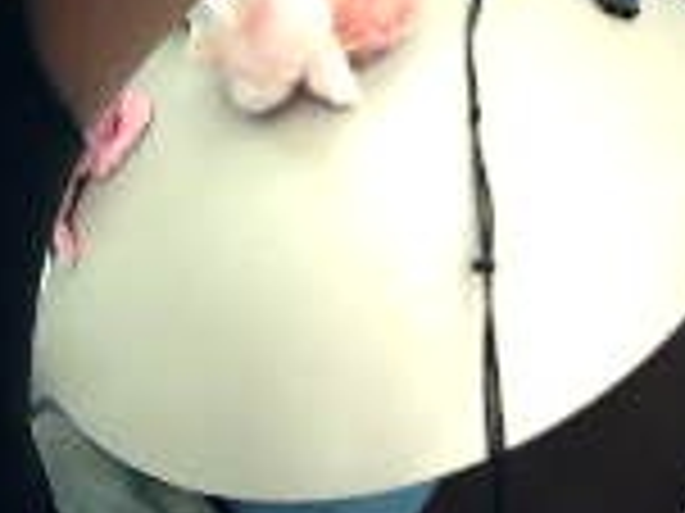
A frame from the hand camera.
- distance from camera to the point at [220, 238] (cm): 26.0
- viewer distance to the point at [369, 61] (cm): 28.2
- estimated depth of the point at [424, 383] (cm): 22.1
